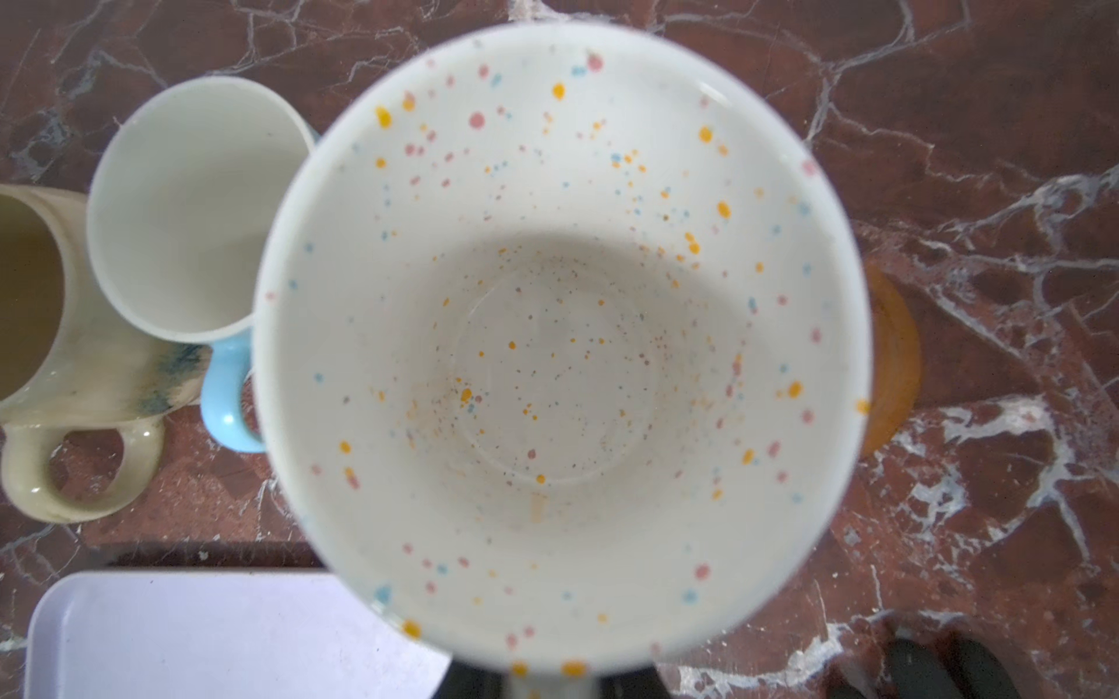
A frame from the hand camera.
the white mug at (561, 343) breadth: 8.7cm
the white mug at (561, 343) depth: 13.5cm
